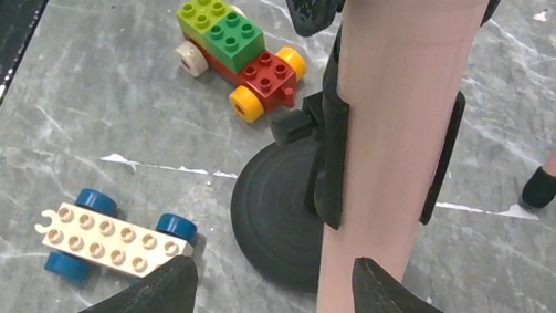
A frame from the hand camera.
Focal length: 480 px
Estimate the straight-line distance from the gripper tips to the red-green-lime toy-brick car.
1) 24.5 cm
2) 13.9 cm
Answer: 1
